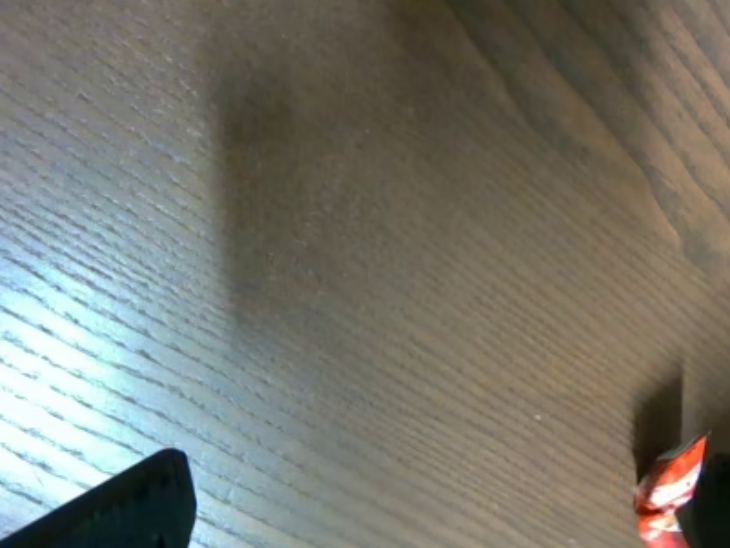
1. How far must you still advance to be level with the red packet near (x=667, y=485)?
102 mm
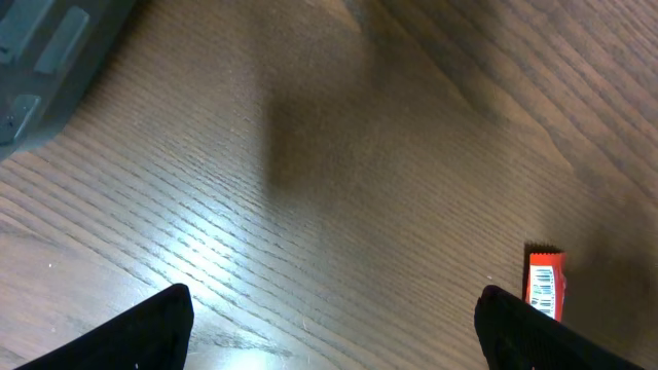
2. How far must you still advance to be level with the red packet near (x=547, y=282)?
96 mm
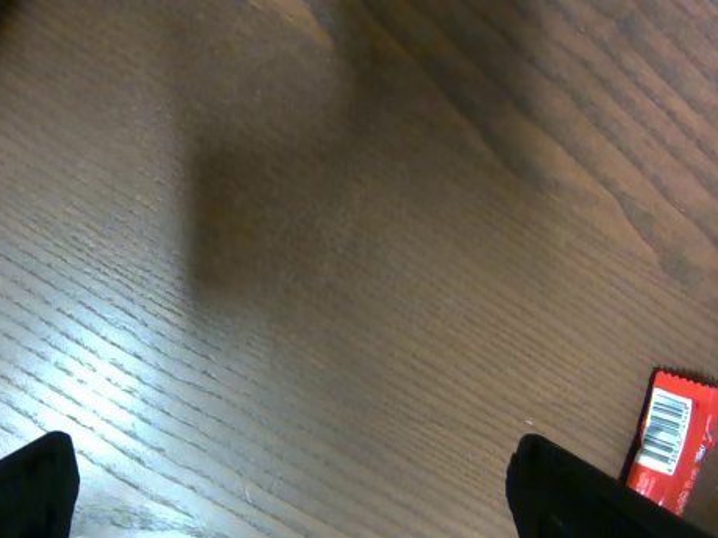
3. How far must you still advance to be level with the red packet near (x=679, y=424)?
100 mm
